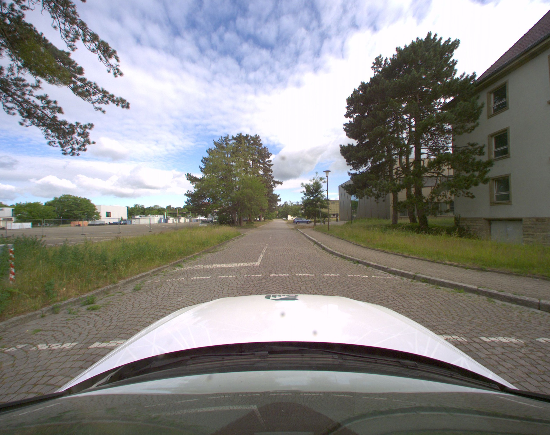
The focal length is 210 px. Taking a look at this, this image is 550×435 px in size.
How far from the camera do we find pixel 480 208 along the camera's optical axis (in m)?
17.6

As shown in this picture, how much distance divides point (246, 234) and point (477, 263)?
18.4 meters

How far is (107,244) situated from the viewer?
10397 mm

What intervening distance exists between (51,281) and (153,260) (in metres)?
2.81

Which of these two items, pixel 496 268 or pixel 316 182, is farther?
pixel 316 182

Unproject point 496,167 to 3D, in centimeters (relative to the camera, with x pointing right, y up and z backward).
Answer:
(1716, 381, -1622)

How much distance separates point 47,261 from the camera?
5.99m

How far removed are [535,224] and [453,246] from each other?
511 inches

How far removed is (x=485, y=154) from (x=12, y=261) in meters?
26.6

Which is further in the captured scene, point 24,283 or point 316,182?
point 316,182

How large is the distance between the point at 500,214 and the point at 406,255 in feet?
50.6

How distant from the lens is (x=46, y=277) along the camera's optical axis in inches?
184

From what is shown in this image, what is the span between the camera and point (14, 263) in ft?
13.4

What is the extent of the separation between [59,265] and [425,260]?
10.9 m

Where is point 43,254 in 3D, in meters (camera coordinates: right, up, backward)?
(-6.70, -1.08, -5.85)

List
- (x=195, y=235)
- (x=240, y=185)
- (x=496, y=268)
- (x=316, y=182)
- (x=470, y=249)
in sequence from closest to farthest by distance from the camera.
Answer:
(x=496, y=268) < (x=470, y=249) < (x=195, y=235) < (x=316, y=182) < (x=240, y=185)

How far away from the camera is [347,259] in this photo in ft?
25.5

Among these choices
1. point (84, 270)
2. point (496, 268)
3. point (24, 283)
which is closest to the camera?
point (24, 283)

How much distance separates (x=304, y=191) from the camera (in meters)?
30.8

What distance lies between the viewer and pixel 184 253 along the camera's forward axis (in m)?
8.86

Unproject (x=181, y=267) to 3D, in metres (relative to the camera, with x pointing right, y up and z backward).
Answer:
(-3.36, -1.76, -7.13)

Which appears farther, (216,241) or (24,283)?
(216,241)

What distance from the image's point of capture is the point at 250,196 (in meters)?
30.6
